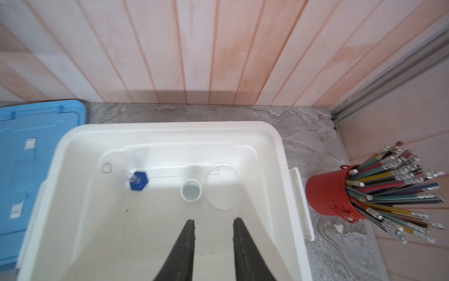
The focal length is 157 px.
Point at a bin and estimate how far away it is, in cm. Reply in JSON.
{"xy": [170, 126], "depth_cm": 24.1}
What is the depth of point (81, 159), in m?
0.246
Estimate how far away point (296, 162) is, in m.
0.420
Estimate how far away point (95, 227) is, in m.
0.267
